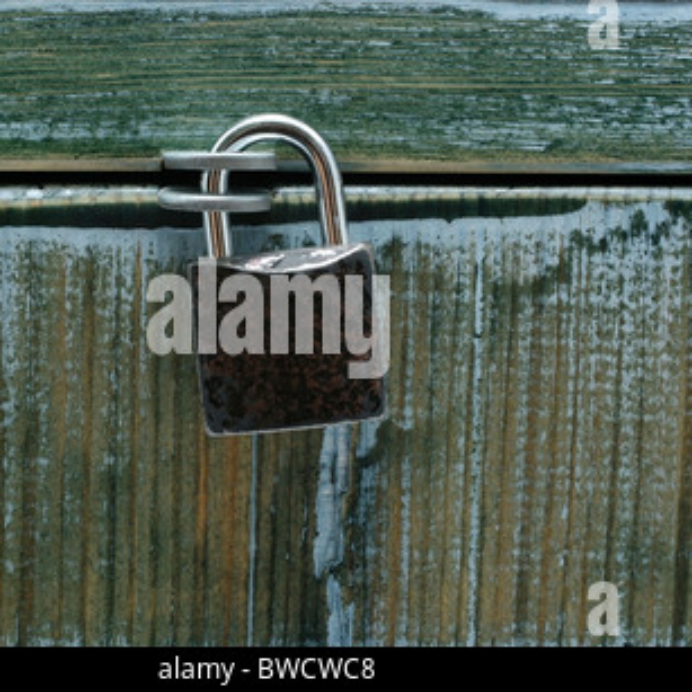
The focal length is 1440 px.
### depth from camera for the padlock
Around 0.304 m.

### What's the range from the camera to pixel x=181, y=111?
0.335 m or so.

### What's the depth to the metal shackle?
The metal shackle sits about 0.313 m away.

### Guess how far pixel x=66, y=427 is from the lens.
It's about 0.342 m away.

